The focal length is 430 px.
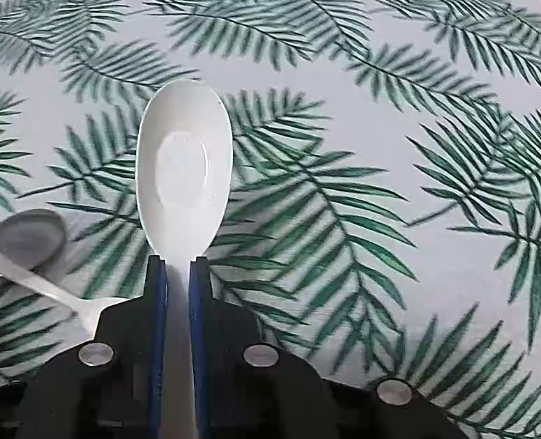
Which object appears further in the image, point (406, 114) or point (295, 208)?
point (406, 114)

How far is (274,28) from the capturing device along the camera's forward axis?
1.016ft

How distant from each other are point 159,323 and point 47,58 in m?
0.303

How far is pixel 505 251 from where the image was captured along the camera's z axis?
19.7 centimetres

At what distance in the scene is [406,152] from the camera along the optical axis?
0.234 m

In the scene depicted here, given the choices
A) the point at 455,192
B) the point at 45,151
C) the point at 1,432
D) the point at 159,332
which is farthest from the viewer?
the point at 45,151

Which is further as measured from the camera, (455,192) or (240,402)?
(455,192)

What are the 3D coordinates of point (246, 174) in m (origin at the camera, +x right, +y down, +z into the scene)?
(-0.013, -0.024, 0.227)

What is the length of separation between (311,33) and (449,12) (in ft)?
0.462

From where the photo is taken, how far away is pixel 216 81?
27.2 centimetres

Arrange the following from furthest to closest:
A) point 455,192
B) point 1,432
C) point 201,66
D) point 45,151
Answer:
1. point 201,66
2. point 45,151
3. point 455,192
4. point 1,432

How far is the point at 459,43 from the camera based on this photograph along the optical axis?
301mm

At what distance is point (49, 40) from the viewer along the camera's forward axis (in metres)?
0.316

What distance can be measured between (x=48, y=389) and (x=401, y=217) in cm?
18.1

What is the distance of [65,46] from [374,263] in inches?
11.67

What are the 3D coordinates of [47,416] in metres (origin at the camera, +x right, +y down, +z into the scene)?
(-0.035, 0.035, 0.060)

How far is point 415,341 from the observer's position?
0.571 feet

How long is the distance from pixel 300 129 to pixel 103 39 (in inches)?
7.54

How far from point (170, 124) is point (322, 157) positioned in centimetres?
11.2

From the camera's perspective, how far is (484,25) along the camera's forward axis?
0.321 meters

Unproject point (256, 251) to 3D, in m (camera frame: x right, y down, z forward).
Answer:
(-0.006, 0.015, 0.200)

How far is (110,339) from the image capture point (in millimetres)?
85

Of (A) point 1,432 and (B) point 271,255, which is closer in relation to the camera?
(A) point 1,432
